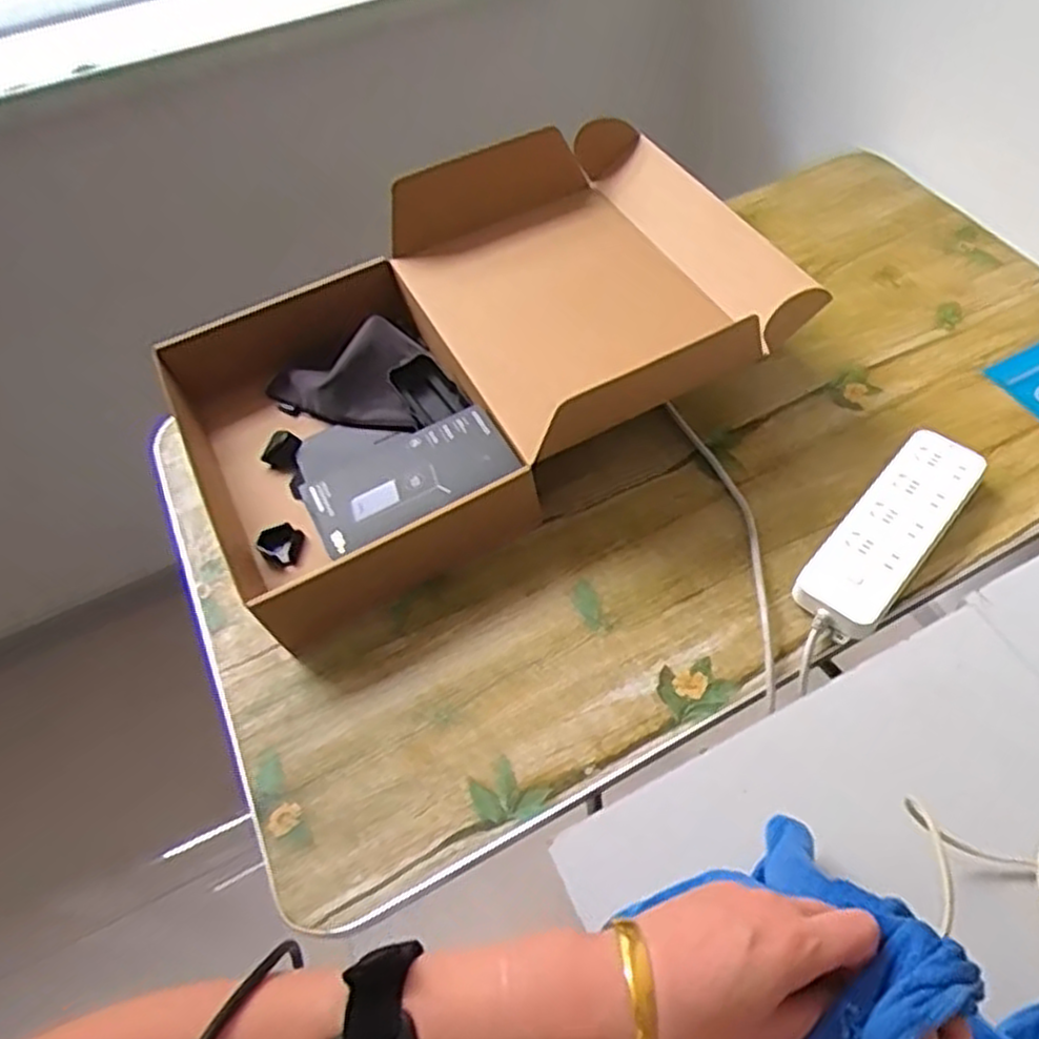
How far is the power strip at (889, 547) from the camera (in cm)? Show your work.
Opposite edges: (959, 443), (825, 616)
Real span ≈ 19.6 cm
Span in the image = √((959 − 825)² + (616 − 443)²) = 219 px
Focal length ≈ 790 px
Depth = focal length × real span / span in the image = 790 × 19.6 / 219 = 70.7 cm
